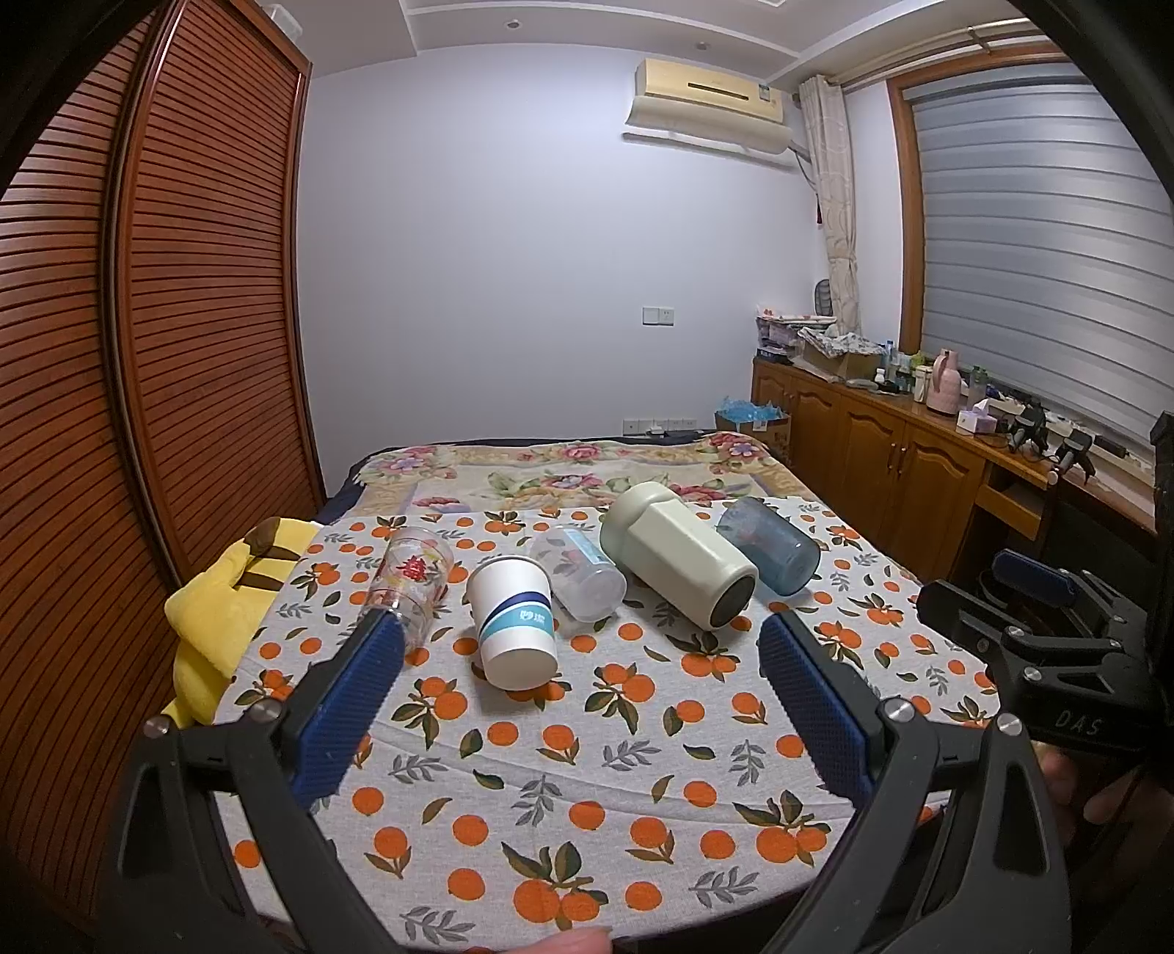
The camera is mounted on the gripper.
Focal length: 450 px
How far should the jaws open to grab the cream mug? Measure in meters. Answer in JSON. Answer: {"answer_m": 0.074}
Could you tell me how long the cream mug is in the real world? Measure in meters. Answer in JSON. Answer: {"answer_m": 0.151}
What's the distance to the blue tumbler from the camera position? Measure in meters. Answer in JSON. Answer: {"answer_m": 0.406}
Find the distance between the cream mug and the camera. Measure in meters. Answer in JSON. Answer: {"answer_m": 0.365}
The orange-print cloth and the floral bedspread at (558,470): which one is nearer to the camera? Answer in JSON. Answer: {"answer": "orange-print cloth"}
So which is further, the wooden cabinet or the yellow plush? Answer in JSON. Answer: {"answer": "wooden cabinet"}
